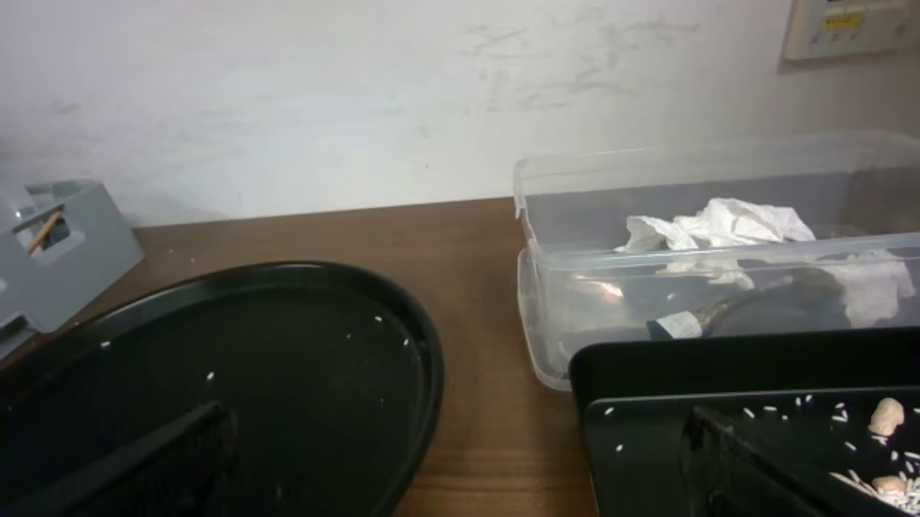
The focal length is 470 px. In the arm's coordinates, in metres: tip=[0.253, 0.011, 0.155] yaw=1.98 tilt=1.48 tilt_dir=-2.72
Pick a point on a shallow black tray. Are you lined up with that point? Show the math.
Shallow black tray: pixel (311, 336)
Spot straight below the gripper: below the image
Error right in the image ≈ -0.144 m
Error up in the image ≈ 0.244 m
Image right, in the arm's axes = (cos(yaw), sin(yaw)) = (cos(1.98), sin(1.98)) = (-0.398, 0.917)
Image up, in the arm's axes = (-sin(yaw), cos(yaw)) = (-0.917, -0.398)
Move = error right · image right + error up · image up = -0.144 · (-0.398, 0.917) + 0.244 · (-0.917, -0.398) = (-0.166, -0.229) m
Goal = tip + move = (0.253, 0.011) + (-0.166, -0.229) = (0.087, -0.218) m
Distance to move = √((-0.166)² + (-0.229)²) = 0.283 m
Lined up (within 0.02 m)? 0.283 ≥ 0.02, so no
